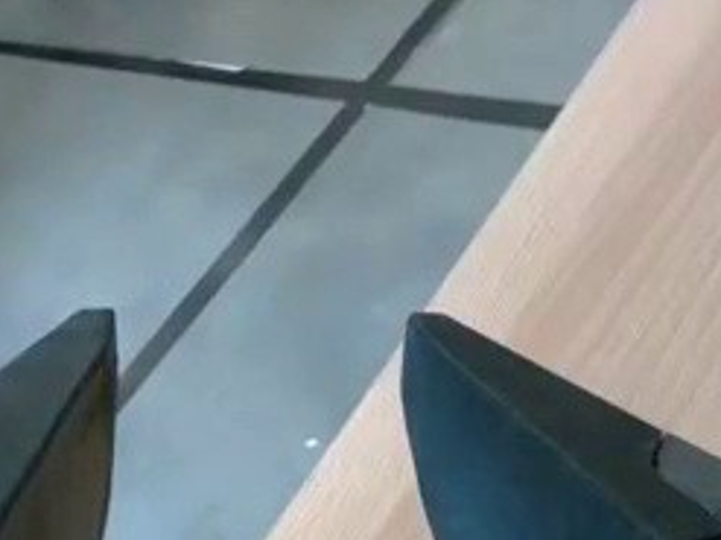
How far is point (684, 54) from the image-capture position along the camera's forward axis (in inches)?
14.03

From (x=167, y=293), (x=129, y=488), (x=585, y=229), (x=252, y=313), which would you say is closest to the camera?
(x=585, y=229)

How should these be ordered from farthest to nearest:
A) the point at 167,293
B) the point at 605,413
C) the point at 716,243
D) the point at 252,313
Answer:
the point at 167,293, the point at 252,313, the point at 716,243, the point at 605,413

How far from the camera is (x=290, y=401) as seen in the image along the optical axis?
1.662 metres

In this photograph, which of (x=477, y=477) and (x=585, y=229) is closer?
(x=477, y=477)

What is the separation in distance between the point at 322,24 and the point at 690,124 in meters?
2.221

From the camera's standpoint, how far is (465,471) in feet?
0.301

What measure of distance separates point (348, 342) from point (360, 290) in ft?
0.378

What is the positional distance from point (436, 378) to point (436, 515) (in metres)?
0.014

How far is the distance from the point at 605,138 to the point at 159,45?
103.13 inches

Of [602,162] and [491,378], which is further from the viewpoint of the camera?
[602,162]

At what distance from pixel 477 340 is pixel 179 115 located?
8.068ft

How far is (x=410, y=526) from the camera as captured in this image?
0.274 m

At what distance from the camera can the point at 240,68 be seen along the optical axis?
8.196 feet

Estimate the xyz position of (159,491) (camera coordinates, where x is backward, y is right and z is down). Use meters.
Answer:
(-1.648, -0.354, 0.387)

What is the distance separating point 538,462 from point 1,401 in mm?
44

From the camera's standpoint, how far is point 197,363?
5.960ft

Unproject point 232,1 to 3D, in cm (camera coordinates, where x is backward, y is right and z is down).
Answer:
(-276.6, -38.4, -80.4)

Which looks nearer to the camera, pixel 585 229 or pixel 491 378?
pixel 491 378

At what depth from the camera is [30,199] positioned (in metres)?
2.508

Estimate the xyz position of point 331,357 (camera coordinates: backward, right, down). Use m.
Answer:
(-1.691, -0.057, 0.152)

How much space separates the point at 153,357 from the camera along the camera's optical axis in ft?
6.170

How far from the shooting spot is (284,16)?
2.581 meters
